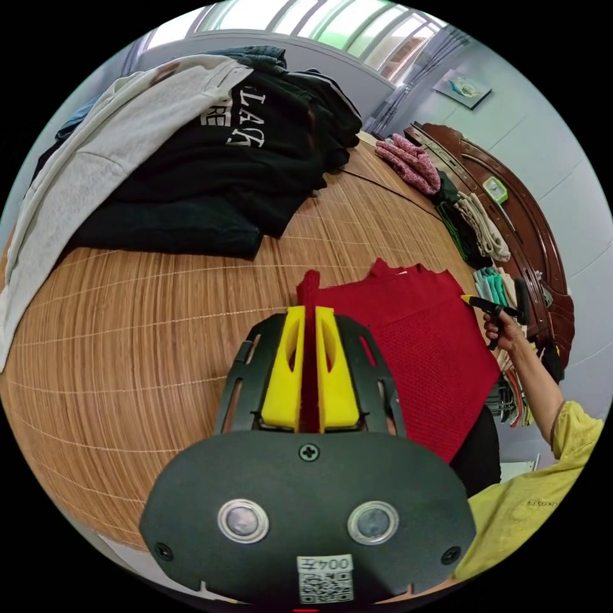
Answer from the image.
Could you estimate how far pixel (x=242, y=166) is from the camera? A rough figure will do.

24 cm

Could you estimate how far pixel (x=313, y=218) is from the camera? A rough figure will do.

38 cm

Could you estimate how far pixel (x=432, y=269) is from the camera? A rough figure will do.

53 cm

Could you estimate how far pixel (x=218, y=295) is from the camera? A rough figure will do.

24 cm

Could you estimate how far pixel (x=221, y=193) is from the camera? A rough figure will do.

24 cm

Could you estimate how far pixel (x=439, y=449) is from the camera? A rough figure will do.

24 cm

